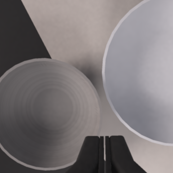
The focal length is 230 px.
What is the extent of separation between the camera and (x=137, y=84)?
291mm

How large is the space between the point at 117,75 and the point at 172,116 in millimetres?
91

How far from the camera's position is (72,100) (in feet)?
0.989

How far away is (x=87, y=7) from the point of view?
0.944 feet

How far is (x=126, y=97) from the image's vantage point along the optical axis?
28.4cm

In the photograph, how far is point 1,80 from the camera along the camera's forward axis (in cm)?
26.4

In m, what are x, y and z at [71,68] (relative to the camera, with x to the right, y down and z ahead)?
(-0.016, -0.020, 0.255)

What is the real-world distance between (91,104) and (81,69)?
50 millimetres

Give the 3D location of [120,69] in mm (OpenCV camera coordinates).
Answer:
(42, -22, 281)

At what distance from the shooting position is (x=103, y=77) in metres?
0.264

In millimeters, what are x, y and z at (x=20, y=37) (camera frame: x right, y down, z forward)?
(-84, -63, 300)

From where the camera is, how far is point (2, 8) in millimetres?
297

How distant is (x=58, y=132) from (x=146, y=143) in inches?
4.72

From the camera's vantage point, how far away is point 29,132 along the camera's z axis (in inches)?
12.01

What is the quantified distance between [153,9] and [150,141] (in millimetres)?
155

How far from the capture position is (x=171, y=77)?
0.287 meters
